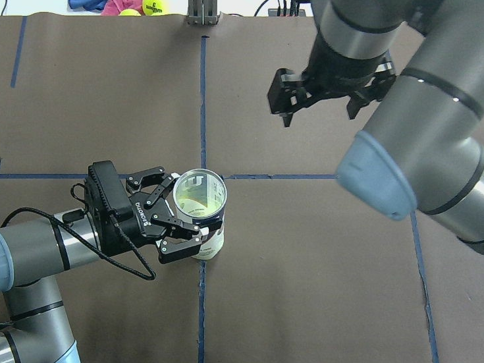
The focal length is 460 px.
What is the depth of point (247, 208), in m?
0.877
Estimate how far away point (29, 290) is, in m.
0.642
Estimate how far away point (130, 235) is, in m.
0.606
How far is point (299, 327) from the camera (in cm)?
79.6
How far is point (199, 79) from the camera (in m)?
0.979
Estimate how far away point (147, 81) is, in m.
0.978
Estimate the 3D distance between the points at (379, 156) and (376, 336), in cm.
50.5
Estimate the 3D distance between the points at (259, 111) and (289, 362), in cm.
49.9
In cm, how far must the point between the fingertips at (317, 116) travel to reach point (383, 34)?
21.2
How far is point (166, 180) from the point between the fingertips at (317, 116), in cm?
23.3
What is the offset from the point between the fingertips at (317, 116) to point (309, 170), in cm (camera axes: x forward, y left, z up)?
26.3, -4.4, -4.0
